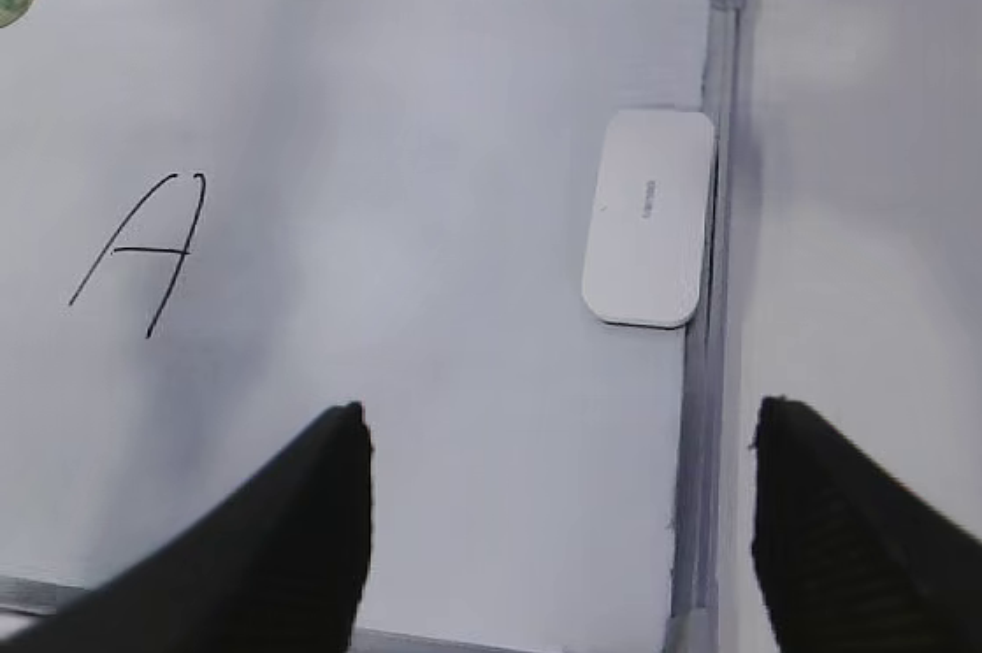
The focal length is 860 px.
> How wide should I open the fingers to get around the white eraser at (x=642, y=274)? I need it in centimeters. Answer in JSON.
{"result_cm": 6.1}
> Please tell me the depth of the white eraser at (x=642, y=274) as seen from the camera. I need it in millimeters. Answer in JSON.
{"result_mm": 451}
